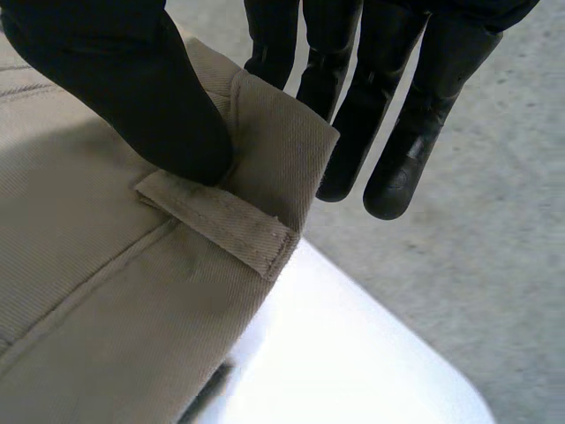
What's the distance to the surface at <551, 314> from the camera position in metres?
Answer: The range from the camera to the surface at <551, 314> is 0.524 m.
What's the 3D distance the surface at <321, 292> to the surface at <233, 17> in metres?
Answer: The distance separating the surface at <321, 292> and the surface at <233, 17> is roughly 0.459 m.
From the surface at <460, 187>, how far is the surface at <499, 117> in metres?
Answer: distance from the surface at <460, 187> to the surface at <499, 117> is roughly 0.111 m
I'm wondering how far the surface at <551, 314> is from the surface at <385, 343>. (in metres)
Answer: The estimated distance from the surface at <551, 314> to the surface at <385, 343> is 0.277 m.
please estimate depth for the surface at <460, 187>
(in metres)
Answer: Looking through the camera, the surface at <460, 187> is about 0.527 m away.
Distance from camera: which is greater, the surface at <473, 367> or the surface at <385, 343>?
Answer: Between the surface at <473, 367> and the surface at <385, 343>, the more distant from the lens is the surface at <473, 367>.
